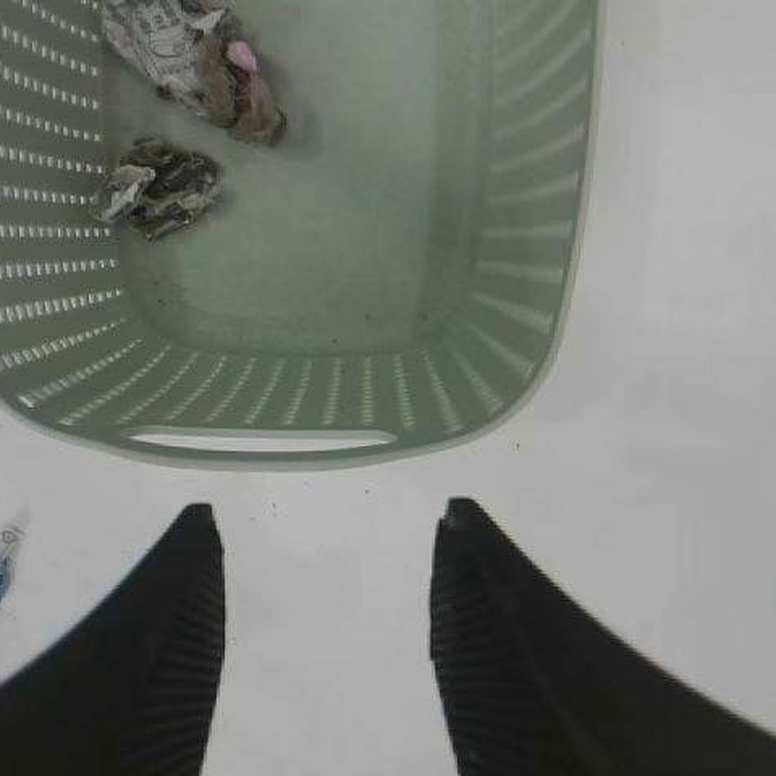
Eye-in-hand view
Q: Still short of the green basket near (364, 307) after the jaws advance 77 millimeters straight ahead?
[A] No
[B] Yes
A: B
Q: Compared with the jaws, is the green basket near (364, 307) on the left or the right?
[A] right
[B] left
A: A
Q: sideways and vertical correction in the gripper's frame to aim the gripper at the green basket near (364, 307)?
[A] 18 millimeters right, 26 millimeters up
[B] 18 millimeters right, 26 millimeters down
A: B
